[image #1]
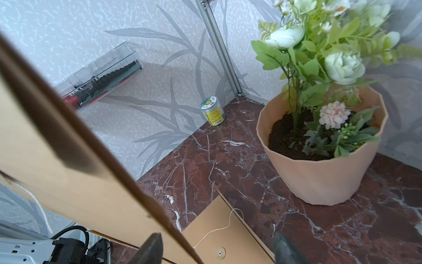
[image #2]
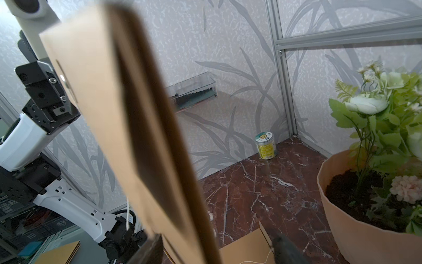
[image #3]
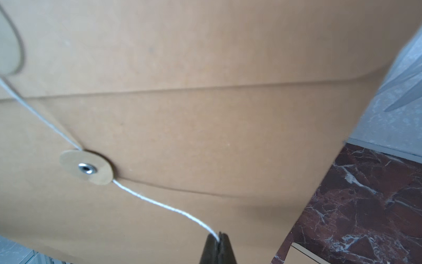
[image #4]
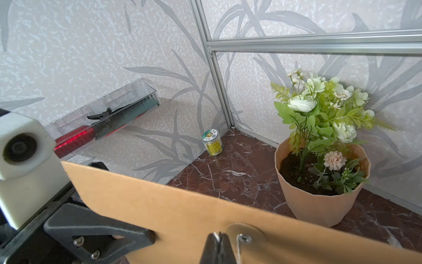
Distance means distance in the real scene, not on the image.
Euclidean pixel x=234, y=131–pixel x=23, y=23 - 30.5 inches
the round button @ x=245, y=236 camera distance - 3.9 inches
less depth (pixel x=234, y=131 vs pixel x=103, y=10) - pixel x=103, y=10
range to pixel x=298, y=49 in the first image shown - 11.1 inches
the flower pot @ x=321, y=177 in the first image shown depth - 10.9 inches
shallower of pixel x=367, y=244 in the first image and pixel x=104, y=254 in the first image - pixel x=367, y=244 in the first image
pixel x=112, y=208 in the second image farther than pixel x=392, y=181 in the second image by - 23.1 inches
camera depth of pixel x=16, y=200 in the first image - 25.5 inches
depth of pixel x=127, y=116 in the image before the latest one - 2.7 inches
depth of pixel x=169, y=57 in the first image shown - 27.7 inches
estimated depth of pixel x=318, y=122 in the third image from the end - 26.8 inches
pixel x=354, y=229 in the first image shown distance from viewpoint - 12.6 inches
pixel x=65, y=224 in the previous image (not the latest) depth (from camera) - 5.4 inches
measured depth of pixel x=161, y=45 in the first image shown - 26.6 inches
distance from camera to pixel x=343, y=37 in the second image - 17.5 inches
